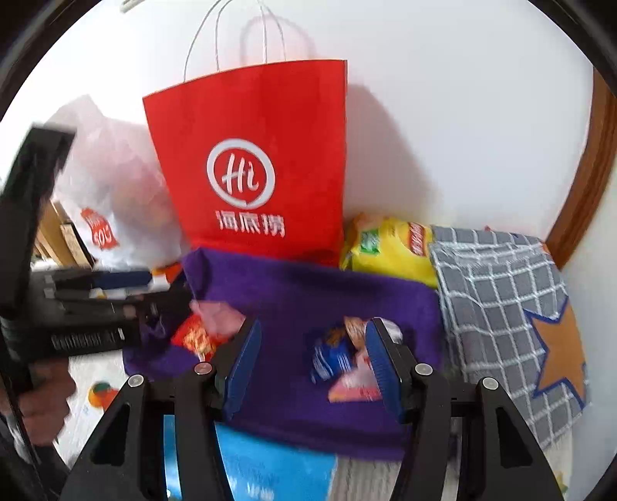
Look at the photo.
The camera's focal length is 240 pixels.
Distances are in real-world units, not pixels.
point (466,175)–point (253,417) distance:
426 millimeters
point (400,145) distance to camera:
289 millimeters
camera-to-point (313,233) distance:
274 millimeters
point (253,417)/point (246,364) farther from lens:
Point (253,417)
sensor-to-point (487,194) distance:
305 millimeters
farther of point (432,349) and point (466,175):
Point (466,175)
